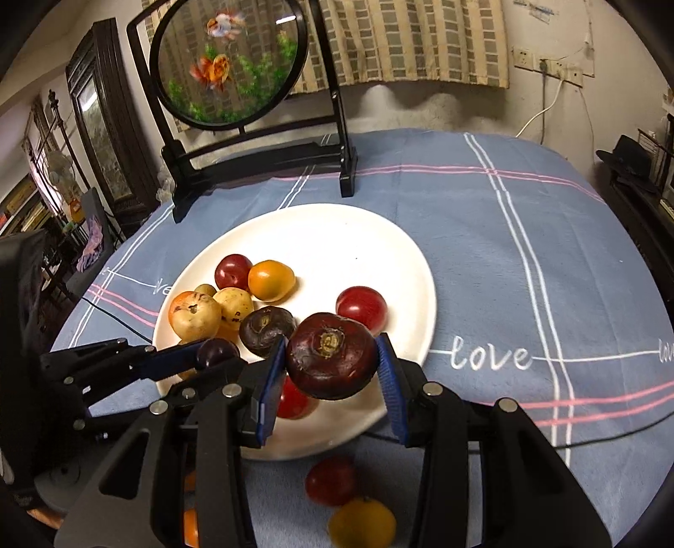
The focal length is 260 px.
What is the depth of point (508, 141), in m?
0.373
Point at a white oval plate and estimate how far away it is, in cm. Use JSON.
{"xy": [335, 248], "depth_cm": 26.6}
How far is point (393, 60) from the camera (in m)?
0.617
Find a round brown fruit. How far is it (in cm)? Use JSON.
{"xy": [331, 353], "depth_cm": 10.3}
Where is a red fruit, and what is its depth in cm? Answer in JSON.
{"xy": [331, 480], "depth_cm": 11.3}
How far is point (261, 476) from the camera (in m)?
0.135
